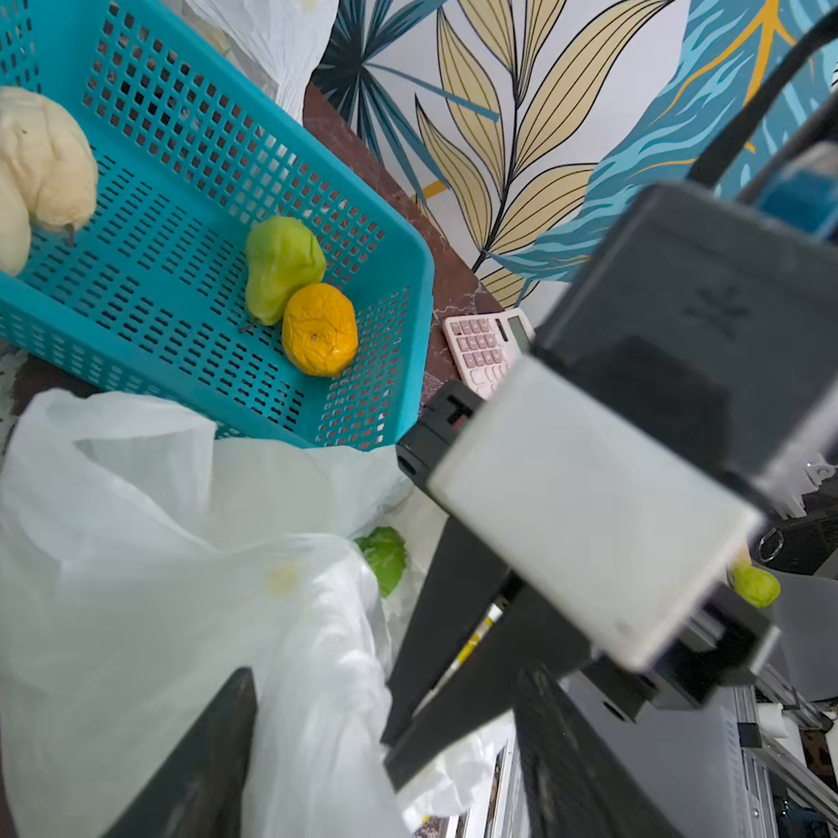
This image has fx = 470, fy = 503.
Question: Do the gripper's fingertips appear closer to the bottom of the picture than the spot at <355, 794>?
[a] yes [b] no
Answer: b

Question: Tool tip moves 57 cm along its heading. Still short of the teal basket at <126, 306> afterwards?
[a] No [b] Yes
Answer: a

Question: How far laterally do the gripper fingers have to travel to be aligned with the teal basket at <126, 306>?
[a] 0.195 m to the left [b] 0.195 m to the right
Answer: a

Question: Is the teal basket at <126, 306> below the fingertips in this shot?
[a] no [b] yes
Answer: a

